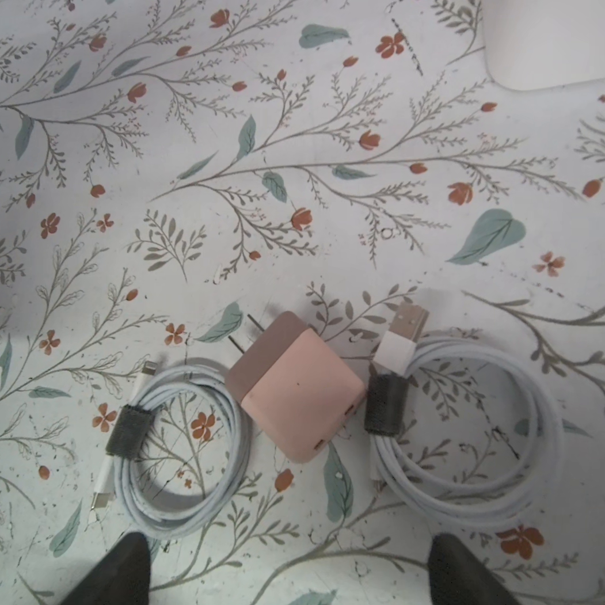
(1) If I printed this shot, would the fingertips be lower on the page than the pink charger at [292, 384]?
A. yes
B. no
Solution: A
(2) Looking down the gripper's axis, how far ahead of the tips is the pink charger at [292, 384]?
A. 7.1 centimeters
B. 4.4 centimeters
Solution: A
